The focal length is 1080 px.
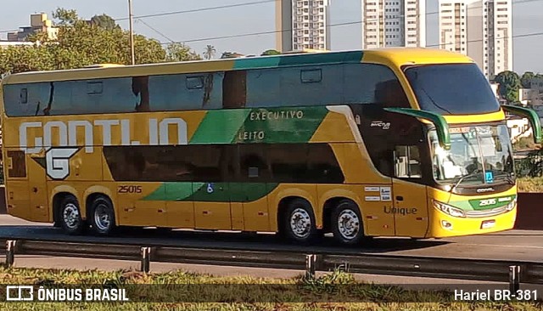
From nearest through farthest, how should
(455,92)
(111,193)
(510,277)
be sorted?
(510,277), (455,92), (111,193)

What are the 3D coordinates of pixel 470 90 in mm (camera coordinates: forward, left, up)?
(19609, -3622, 1182)

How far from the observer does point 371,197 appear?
774 inches

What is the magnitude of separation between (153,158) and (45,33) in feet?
163

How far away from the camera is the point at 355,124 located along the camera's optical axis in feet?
64.9

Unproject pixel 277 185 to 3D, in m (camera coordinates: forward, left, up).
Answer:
(21.11, -0.12, -0.59)

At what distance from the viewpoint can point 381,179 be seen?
19500mm

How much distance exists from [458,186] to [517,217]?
5.78 m

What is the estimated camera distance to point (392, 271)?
13070mm

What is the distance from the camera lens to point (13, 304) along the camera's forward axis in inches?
516

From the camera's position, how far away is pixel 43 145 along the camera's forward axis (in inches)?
993

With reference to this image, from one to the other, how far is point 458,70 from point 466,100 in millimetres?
624

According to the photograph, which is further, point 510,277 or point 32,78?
point 32,78

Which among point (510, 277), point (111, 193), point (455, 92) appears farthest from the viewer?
point (111, 193)

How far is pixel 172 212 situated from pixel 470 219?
679cm

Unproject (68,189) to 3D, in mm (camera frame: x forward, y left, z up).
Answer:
(24875, 4692, -774)

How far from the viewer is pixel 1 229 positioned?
27.9m

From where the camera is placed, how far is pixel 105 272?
1588 cm

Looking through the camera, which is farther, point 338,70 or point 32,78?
point 32,78

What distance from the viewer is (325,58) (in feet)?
66.7

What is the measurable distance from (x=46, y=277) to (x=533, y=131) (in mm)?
9695

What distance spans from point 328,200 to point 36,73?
856 centimetres

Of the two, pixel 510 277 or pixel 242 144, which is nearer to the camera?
pixel 510 277
